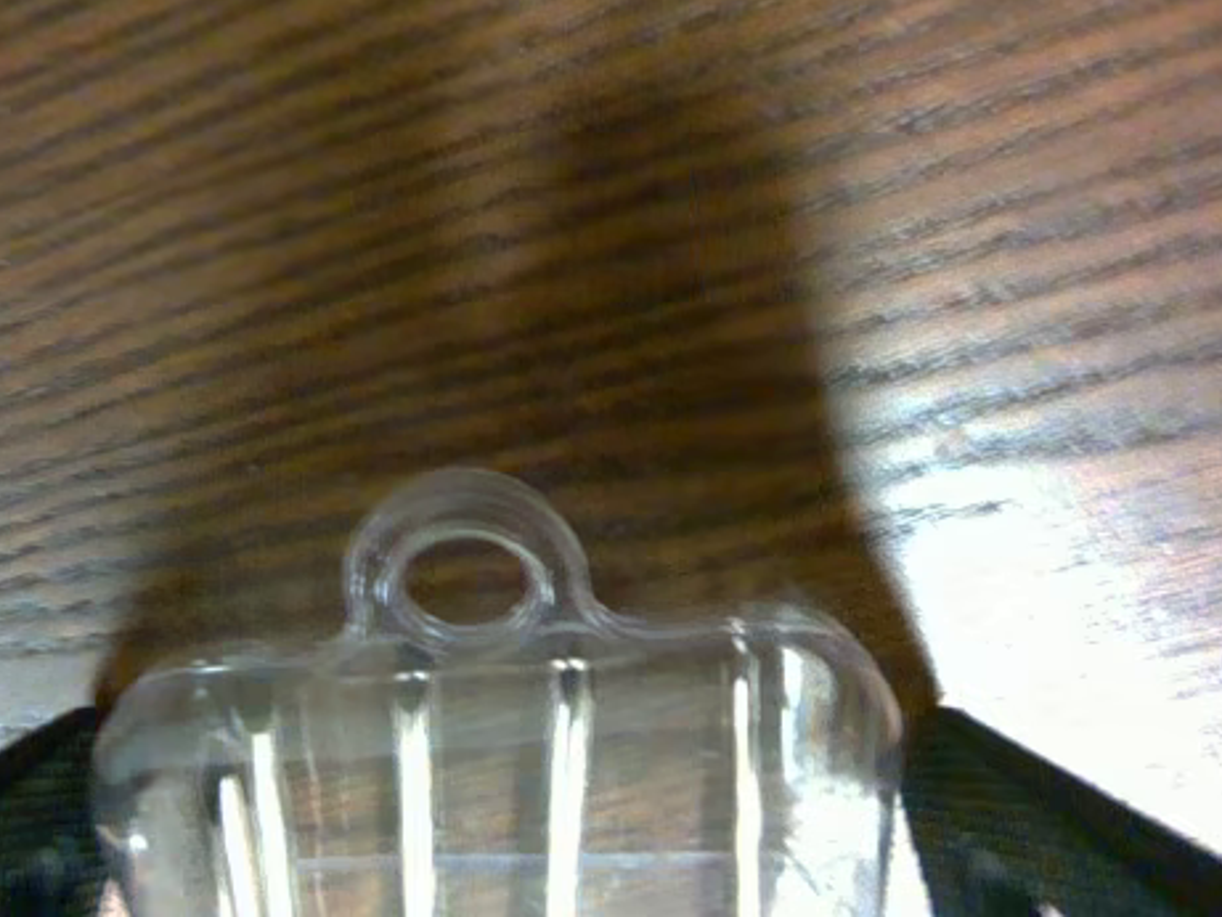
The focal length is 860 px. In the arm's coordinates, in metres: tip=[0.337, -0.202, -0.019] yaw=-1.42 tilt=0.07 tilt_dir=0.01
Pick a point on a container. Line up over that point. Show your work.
Container: at (563, 759)
Going straight down, the gripper lands at: (509, 752)
Offset right in the picture ≈ 0.005 m
Offset up in the picture ≈ 0.008 m
Picture right, in the arm's axes = (cos(yaw), sin(yaw)) = (cos(-1.42), sin(-1.42)) = (0.150, -0.989)
Picture up, in the arm's axes = (-sin(yaw), cos(yaw)) = (0.989, 0.150)
Move = offset right · picture right + offset up · picture up = 0.005 · (0.150, -0.989) + 0.008 · (0.989, 0.150) = (0.009, -0.004) m
New position = tip + move = (0.337, -0.202) + (0.009, -0.004) = (0.346, -0.206) m
Length of the move = √(0.009² + (-0.004)²) = 0.010 m
Already lined up (within 0.02 m)? 0.010 < 0.02, so yes
